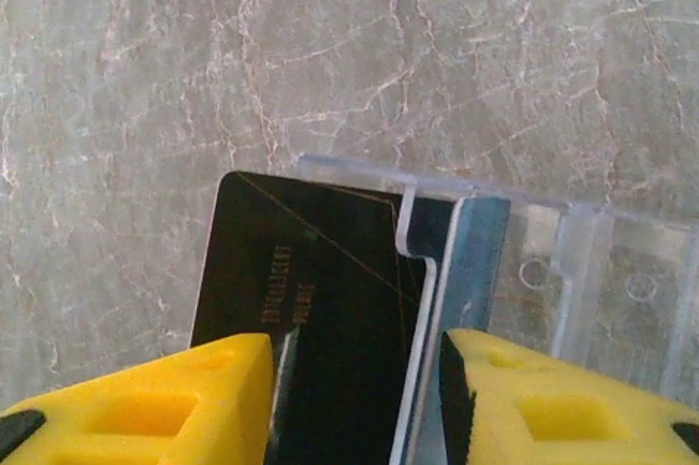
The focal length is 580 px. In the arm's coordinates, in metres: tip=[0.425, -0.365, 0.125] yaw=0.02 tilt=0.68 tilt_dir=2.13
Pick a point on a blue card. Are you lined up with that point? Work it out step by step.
Blue card: pixel (472, 264)
Going straight down, the gripper lands at: (394, 334)
Gap right in the image ≈ 0.013 m
Gap up in the image ≈ 0.014 m
Image right, in the arm's axes = (cos(yaw), sin(yaw)) = (cos(0.02), sin(0.02)) = (1.000, 0.020)
Image up, in the arm's axes = (-sin(yaw), cos(yaw)) = (-0.020, 1.000)
Move = gap right × image right + gap up × image up = 0.013 × (1.000, 0.020) + 0.014 × (-0.020, 1.000) = (0.013, 0.014) m
New position = tip + move = (0.425, -0.365) + (0.013, 0.014) = (0.438, -0.351) m
Distance to move = √(0.013² + 0.014²) = 0.019 m
Lined up (within 0.02 m)? 0.019 < 0.02, so yes
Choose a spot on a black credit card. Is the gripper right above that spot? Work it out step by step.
Black credit card: pixel (317, 307)
Going straight down, the gripper lands at: (394, 334)
Gap right in the image ≈ -0.012 m
Gap up in the image ≈ 0.007 m
Image right, in the arm's axes = (cos(yaw), sin(yaw)) = (cos(0.02), sin(0.02)) = (1.000, 0.020)
Image up, in the arm's axes = (-sin(yaw), cos(yaw)) = (-0.020, 1.000)
Move = gap right × image right + gap up × image up = -0.012 × (1.000, 0.020) + 0.007 × (-0.020, 1.000) = (-0.012, 0.007) m
New position = tip + move = (0.425, -0.365) + (-0.012, 0.007) = (0.413, -0.358) m
Distance to move = √((-0.012)² + 0.007²) = 0.014 m
Lined up (within 0.02 m)? 0.014 < 0.02, so yes
